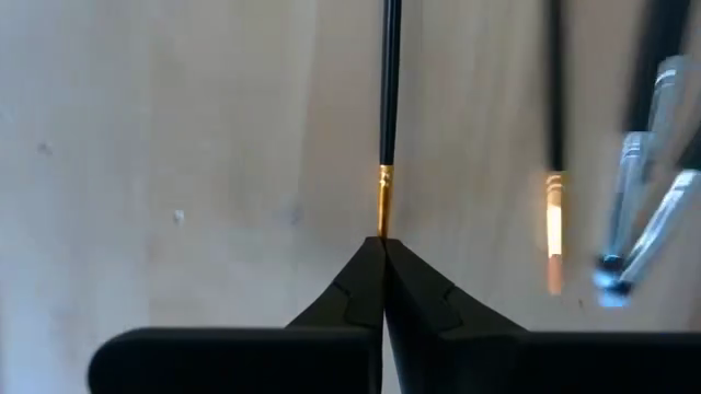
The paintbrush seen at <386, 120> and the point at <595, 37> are 0.066 metres apart.
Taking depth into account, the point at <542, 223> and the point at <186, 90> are 0.115 metres apart.
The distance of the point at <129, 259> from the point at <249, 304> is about 0.039 metres.
